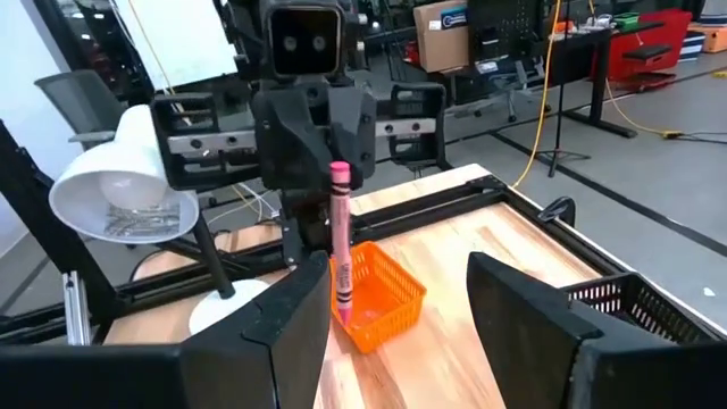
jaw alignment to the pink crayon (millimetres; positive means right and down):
-26, -10
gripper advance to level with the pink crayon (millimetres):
78
